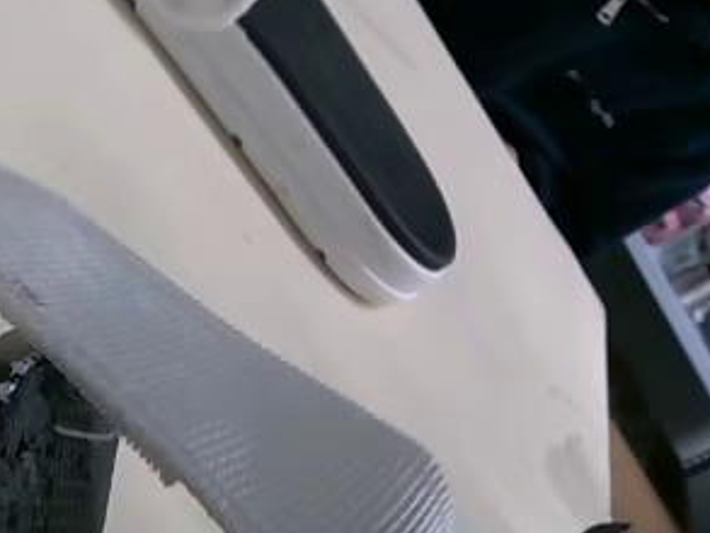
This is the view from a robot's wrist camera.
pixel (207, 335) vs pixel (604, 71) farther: pixel (604, 71)
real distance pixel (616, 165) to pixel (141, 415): 957 millimetres
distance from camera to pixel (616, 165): 978 millimetres
